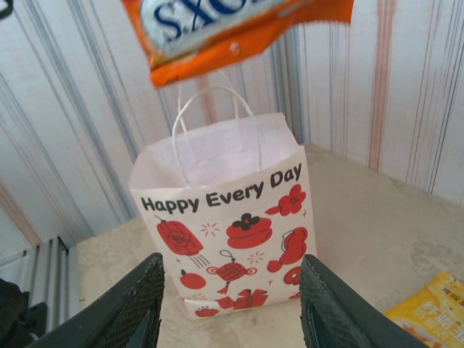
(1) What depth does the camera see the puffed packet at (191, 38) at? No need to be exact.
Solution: I'd estimate 7 in.
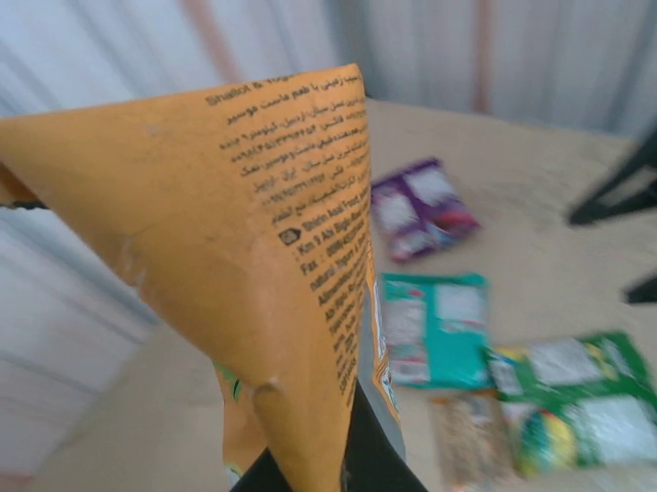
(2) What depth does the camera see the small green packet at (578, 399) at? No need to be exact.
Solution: I'd estimate 16 in.
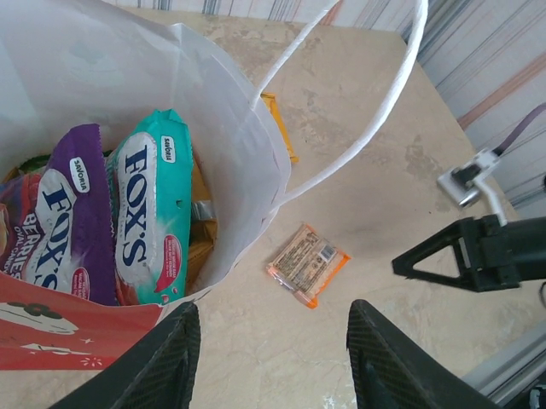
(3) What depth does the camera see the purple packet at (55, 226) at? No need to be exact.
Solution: I'd estimate 9 in.
